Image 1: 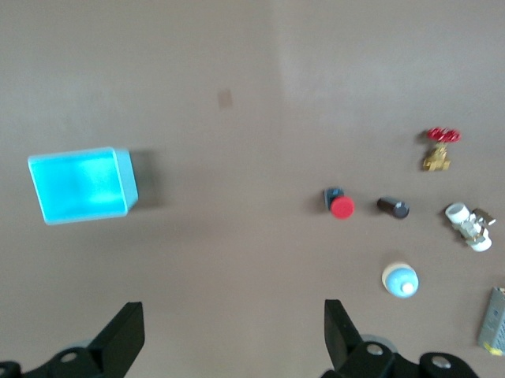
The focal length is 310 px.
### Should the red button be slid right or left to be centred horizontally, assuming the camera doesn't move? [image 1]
left

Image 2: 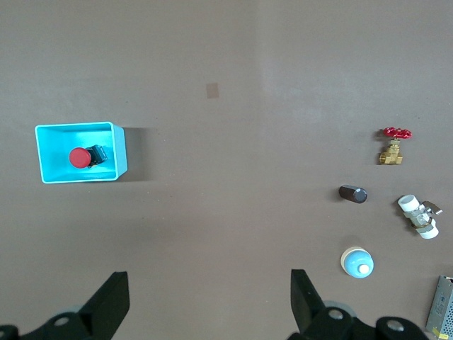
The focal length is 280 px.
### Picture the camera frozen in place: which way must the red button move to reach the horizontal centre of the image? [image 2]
right

